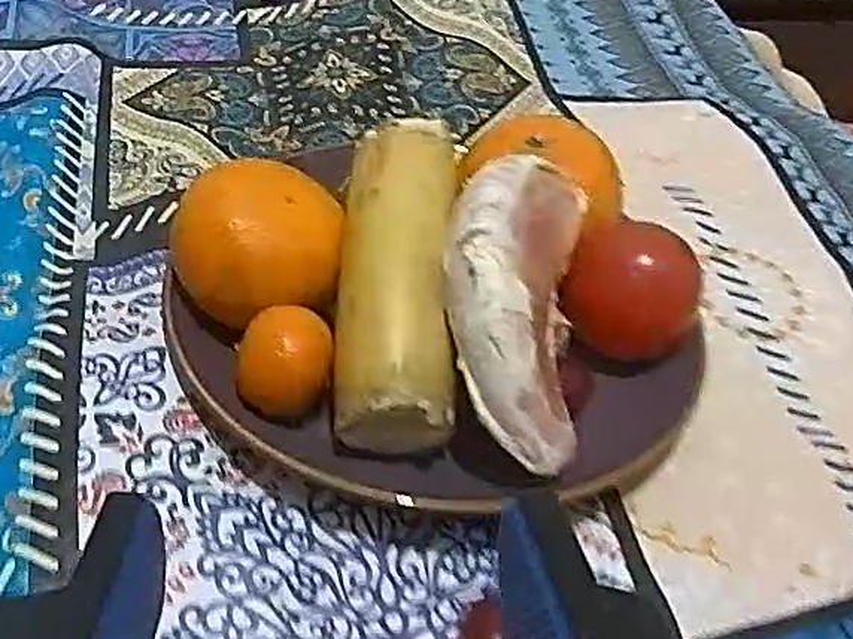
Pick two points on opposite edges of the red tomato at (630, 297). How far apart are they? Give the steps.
Real size ~ 4.9 cm
Edge pixels: (607, 355), (659, 225)
Apparent size = sqrt((659 - 607)**2 + (355 - 225)**2) = 140 px
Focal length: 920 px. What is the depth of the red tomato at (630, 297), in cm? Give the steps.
Distance from the camera = focal length * real size / apparent size = 920 * 4.9 / 140 = 32.2 cm
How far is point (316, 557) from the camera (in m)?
0.262
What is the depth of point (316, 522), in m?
0.271
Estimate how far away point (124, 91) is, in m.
0.444
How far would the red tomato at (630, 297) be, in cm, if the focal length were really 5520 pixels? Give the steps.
Distance from the camera = focal length * real size / apparent size = 5520 * 4.9 / 140 = 193.2 cm
